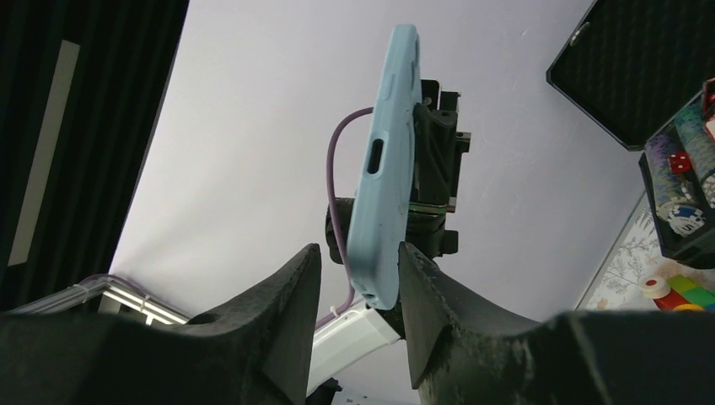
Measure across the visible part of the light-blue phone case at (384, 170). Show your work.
Actual size ~ 14.9 cm
Edges: (367, 303), (403, 25)
Size in pixels = sqrt((403 - 367)**2 + (303 - 25)**2) = 280 px
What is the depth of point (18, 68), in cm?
148.5
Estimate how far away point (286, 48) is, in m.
0.72
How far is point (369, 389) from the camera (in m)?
0.80
